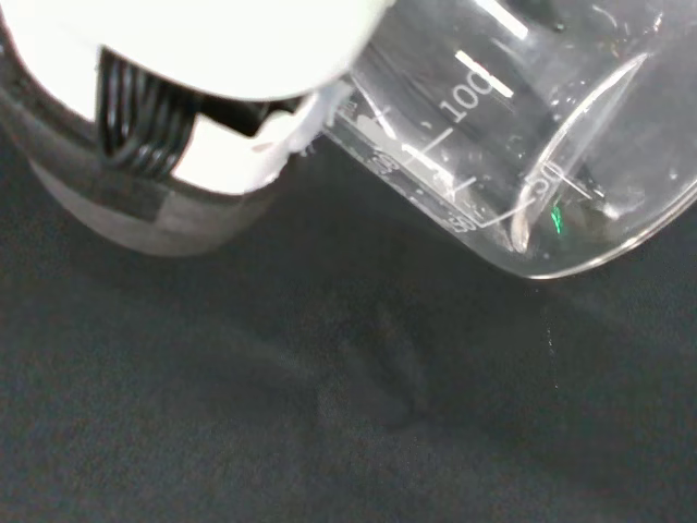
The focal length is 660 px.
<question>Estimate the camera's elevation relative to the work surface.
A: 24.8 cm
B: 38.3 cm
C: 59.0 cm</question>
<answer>A</answer>
